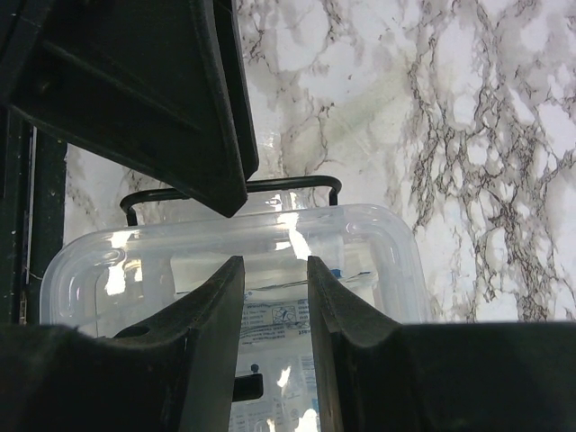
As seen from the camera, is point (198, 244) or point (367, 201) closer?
point (198, 244)

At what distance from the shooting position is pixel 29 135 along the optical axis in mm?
282

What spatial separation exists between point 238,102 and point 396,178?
207 millimetres

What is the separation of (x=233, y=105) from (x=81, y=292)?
0.099 m

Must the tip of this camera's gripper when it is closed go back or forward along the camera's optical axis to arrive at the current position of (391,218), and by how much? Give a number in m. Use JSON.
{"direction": "forward", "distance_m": 0.022}

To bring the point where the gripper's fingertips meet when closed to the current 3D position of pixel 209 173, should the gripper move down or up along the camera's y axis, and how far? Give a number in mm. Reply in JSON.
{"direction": "up", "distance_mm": 36}

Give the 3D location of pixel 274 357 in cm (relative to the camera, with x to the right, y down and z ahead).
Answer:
(-0.7, 6.1, 15.4)

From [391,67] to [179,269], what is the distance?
282 mm

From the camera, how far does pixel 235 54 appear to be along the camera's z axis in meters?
0.136

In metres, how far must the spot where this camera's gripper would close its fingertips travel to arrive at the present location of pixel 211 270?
0.031

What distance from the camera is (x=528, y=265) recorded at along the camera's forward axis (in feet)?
1.060

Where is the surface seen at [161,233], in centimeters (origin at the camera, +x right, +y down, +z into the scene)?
(-5.7, 0.7, 15.6)

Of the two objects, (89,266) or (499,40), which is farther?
(499,40)

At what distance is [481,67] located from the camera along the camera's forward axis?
349 mm

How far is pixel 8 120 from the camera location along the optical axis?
0.275 m

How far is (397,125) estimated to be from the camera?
0.324 metres

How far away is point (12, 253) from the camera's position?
0.860 ft

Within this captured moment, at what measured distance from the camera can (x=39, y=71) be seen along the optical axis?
9.7 cm

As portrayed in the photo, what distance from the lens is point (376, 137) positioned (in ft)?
1.048

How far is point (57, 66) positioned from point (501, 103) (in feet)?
1.231

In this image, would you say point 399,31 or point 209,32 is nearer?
point 209,32

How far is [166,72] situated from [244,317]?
0.102 meters

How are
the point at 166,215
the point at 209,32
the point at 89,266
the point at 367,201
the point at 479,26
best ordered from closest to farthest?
1. the point at 209,32
2. the point at 89,266
3. the point at 166,215
4. the point at 367,201
5. the point at 479,26

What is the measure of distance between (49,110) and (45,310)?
8.1 centimetres

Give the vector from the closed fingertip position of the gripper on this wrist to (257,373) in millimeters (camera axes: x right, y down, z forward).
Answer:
(-8, 46, 0)

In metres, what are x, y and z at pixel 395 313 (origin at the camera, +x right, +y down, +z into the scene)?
(0.049, 0.045, 0.166)

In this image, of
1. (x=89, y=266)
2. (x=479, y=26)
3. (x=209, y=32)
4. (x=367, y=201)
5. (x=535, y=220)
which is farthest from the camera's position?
(x=479, y=26)
